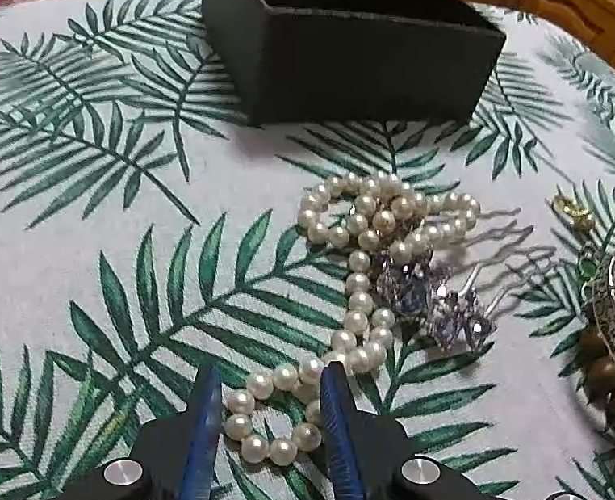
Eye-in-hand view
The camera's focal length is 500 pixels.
What distance is the open black box at pixel (354,60) from the camera at (inches)? Number only. -> 8.1
Please tell me the depth of the spot at pixel (588,121) as seen from the camera. Measure in inches. Number only. -> 12.2
is the spot at pixel (364,123) further away than 7 in from cam
Return a boolean. -> True
Which is the closer of the two, the spot at pixel (21,158) or the spot at pixel (70,330)? -> spot at pixel (70,330)
Please tell me the depth of the spot at pixel (43,17) as seen from the camera. Measure in inches. Number only. -> 10.1
What's the depth of the spot at pixel (113,342) in this frame (inches)? Number only. -> 5.4
Find the depth of the spot at pixel (606,329). Measure in inches. Number only. -> 6.1
